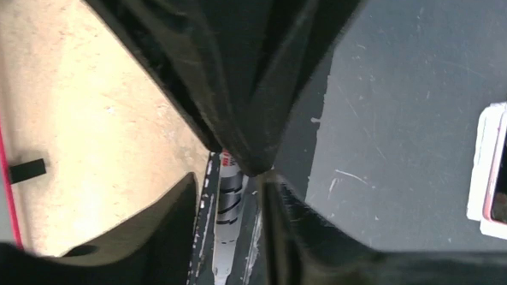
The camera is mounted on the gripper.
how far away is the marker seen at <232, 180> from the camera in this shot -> The depth is 123 millimetres.
